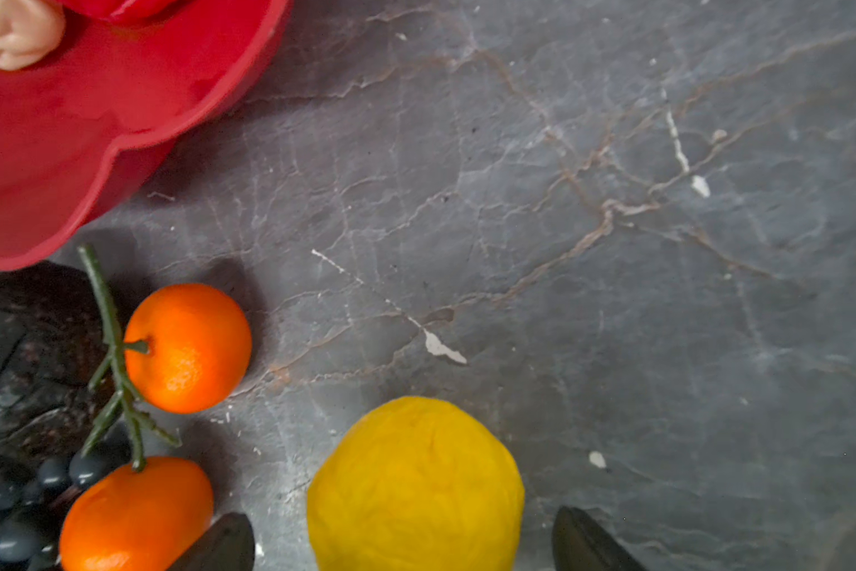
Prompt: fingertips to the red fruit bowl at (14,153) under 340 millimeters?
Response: yes

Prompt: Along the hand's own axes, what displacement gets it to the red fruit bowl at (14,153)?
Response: Measured from the fingertips in the end effector's frame, the red fruit bowl at (14,153) lies 6.2 inches to the left, 2.9 inches up and 4.2 inches forward.

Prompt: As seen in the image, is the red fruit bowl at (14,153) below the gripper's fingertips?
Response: No.

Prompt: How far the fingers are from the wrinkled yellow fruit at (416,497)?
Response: Distance from the claw tips to the wrinkled yellow fruit at (416,497) is estimated at 0.7 inches.

